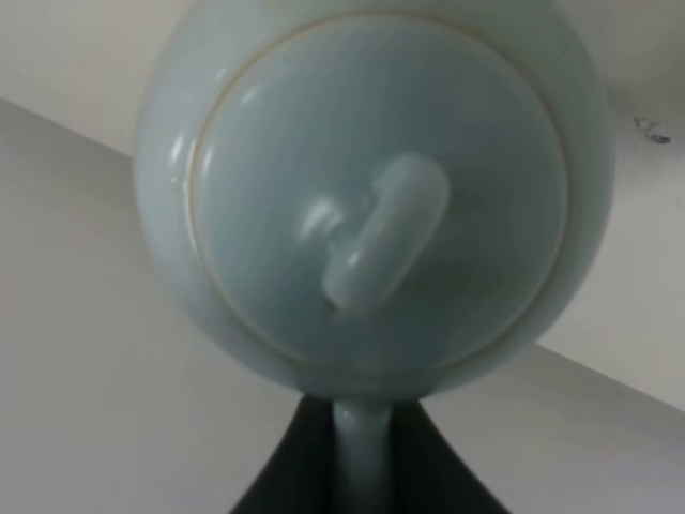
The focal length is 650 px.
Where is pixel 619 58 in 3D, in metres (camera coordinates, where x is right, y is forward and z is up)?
(0.080, 0.189, 0.056)

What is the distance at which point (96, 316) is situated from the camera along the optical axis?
0.391 meters

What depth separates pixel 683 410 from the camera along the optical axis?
0.358 metres

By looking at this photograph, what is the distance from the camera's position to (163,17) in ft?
0.884

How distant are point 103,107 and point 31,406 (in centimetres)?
17.2

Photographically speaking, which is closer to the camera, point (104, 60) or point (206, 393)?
point (104, 60)

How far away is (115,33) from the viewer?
296 millimetres

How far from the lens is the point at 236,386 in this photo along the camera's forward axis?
39.7 centimetres

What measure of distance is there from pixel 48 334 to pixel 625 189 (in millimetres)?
316

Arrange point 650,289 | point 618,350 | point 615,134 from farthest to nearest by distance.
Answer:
point 618,350 > point 650,289 > point 615,134

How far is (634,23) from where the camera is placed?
0.578ft

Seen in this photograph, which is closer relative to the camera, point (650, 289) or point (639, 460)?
point (650, 289)

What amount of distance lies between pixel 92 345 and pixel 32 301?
4.3cm

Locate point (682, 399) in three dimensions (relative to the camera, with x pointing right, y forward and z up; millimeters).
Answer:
(184, 355, -79)

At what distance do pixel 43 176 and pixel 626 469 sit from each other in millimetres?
390

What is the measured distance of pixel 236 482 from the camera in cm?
38.4

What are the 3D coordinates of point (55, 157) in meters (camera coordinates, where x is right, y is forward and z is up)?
(-0.177, 0.407, 0.060)

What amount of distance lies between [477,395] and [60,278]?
260 mm

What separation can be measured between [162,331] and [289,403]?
0.089 metres

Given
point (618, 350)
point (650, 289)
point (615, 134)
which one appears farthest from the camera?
point (618, 350)

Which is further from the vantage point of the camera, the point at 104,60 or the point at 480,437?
the point at 480,437

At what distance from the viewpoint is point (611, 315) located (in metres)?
0.321

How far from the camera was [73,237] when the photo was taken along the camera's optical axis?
0.399m
